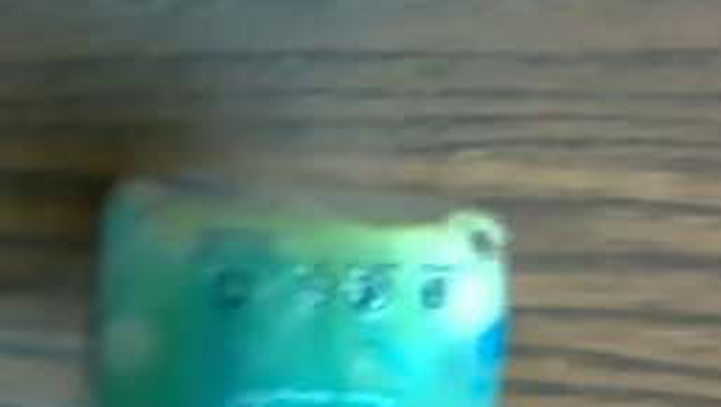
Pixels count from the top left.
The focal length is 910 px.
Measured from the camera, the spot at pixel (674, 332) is 6 in away.
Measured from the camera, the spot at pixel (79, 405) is 5 in away.
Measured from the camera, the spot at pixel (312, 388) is 4 in away.
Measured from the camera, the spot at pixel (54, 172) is 5 in away.
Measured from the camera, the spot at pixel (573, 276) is 6 in away.
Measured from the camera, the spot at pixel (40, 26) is 5 in away.
